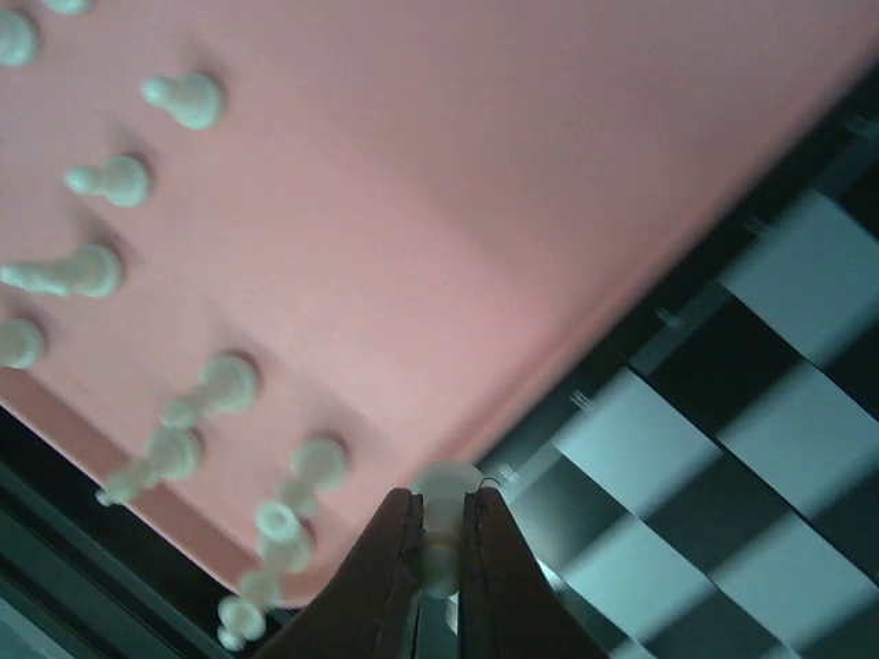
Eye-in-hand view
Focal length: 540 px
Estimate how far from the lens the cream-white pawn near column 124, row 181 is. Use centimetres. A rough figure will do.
17

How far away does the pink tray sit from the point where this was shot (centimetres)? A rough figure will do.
16

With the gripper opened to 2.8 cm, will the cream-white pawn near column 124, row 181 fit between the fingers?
yes

